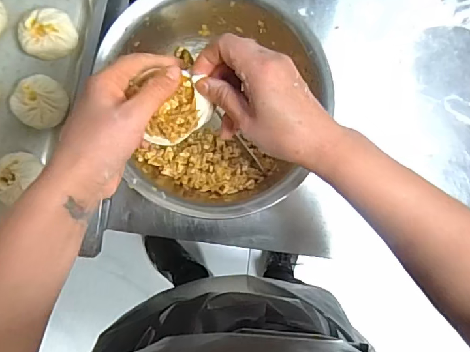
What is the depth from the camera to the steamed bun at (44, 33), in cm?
54.5
